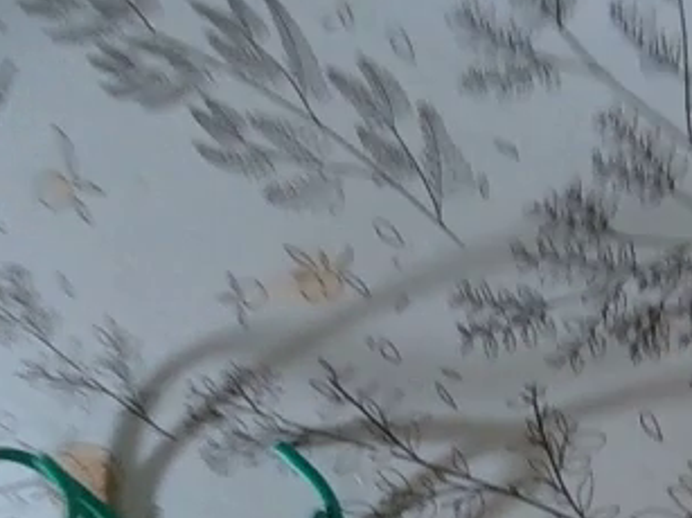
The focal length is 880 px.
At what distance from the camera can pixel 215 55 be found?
0.19 metres

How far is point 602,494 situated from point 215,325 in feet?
0.27

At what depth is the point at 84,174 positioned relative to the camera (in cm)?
19.2

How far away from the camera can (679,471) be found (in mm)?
167

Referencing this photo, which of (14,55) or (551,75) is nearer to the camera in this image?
(551,75)

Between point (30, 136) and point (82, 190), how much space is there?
0.72 inches

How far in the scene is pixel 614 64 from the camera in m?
0.17

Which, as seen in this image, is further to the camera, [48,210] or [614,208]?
[48,210]

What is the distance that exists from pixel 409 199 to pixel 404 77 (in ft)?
0.08

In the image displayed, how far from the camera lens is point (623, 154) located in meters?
0.17

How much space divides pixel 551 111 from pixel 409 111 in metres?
0.03

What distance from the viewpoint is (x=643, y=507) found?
168 mm

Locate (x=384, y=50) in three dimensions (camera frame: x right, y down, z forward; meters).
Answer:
(0.007, -0.041, 0.181)

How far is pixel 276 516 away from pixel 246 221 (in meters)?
0.06

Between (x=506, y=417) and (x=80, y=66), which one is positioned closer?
(x=506, y=417)

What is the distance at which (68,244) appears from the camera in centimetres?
19.2

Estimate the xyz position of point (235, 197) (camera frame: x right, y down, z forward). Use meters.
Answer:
(-0.023, -0.013, 0.185)

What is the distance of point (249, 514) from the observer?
18.2 centimetres

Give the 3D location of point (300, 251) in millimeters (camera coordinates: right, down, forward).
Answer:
(-10, -1, 182)

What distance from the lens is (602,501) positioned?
169mm

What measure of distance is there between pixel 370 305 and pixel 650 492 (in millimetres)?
63
